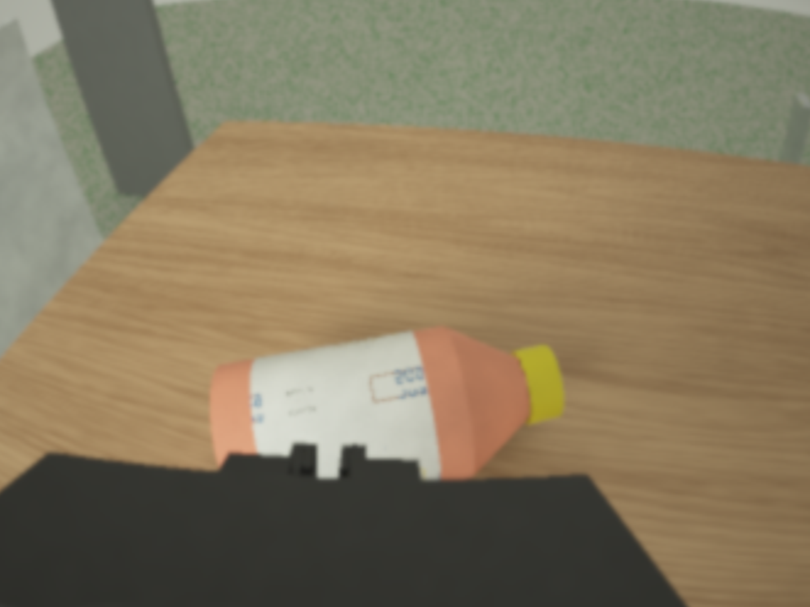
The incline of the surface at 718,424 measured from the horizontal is 0°.
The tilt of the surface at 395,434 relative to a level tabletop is 51°.
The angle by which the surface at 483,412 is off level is 58°.
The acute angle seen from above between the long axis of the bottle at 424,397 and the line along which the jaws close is 8°.
